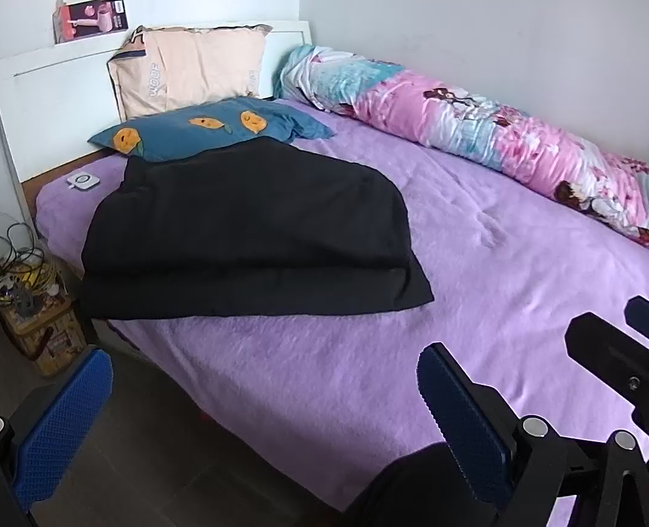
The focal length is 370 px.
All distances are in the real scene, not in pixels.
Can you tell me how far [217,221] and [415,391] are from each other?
1.270 feet

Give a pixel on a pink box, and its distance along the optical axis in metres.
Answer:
(90, 17), 0.761 metres

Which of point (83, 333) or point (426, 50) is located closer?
point (83, 333)

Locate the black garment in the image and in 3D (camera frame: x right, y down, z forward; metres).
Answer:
(248, 236), at (-0.112, -0.040, 0.556)

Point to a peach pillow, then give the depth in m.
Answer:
(194, 66), 1.053 m

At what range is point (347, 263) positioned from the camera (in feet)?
1.948

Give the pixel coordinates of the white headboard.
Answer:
(48, 115)

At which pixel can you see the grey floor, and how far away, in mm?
[157,467], 728 mm

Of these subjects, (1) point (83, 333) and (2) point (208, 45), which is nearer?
(1) point (83, 333)

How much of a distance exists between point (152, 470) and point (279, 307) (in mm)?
543

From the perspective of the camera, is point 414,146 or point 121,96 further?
point 414,146

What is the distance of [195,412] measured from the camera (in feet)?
2.835

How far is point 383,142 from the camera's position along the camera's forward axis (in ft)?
4.188

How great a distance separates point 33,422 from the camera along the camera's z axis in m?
0.064

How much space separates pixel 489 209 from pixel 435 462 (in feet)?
2.783

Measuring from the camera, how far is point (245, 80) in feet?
4.081

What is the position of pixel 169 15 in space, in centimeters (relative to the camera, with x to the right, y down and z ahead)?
(-50.4, -87.3, 103.4)

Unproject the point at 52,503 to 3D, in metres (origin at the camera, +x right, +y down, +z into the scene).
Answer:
(-0.589, 0.569, 0.568)

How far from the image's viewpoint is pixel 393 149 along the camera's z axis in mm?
1232

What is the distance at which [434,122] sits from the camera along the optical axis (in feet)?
4.047

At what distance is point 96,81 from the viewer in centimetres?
86.4

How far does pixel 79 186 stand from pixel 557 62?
1.764 m
